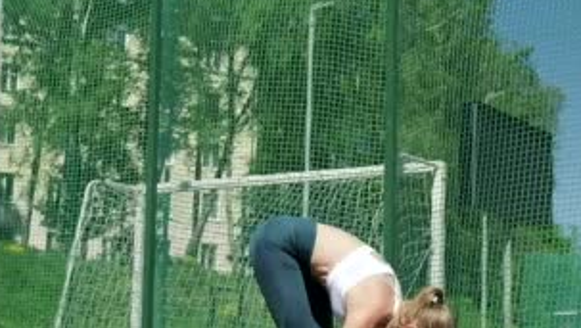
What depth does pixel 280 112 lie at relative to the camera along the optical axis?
31.9 ft

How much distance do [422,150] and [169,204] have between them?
6.19 ft

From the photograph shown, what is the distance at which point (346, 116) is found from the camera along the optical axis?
9.44 metres

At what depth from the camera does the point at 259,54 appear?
9.72 meters

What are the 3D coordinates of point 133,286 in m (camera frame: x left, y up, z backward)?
(1.07, -0.84, -10.14)

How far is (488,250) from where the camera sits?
896cm

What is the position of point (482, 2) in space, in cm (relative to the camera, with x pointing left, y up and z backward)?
(-113, 95, -888)

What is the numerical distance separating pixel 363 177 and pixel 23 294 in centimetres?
298

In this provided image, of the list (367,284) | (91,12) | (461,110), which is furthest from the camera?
(91,12)

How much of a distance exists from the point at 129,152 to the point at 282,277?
185 inches

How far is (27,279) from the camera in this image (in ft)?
35.6

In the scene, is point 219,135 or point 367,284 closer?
point 367,284

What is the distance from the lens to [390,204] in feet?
29.4

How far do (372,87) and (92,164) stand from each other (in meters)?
2.25

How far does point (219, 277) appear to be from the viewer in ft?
33.5

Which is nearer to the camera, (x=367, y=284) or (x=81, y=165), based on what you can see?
(x=367, y=284)

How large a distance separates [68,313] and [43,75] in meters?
1.73

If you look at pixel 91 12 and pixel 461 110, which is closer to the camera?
pixel 461 110

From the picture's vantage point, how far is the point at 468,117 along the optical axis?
9.01 meters

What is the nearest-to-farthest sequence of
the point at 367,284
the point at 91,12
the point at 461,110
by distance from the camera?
the point at 367,284
the point at 461,110
the point at 91,12

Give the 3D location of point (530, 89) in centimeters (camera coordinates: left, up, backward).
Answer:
(-140, 44, -880)

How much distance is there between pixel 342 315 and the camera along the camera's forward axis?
5.57m

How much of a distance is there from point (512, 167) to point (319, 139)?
1.37m
